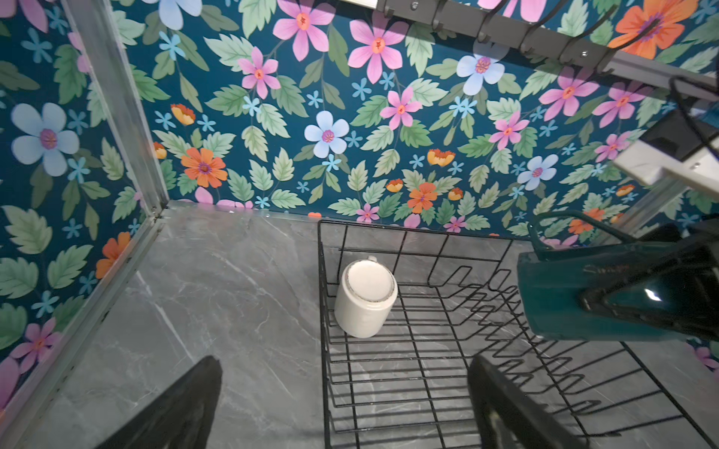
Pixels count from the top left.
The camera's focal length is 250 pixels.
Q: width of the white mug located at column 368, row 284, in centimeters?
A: 7.6
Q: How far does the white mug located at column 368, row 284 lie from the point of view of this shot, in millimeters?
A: 355
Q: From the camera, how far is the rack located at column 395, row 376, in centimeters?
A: 37.5
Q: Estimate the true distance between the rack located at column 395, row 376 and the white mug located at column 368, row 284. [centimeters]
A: 14.1
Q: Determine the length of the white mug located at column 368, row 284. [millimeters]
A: 109
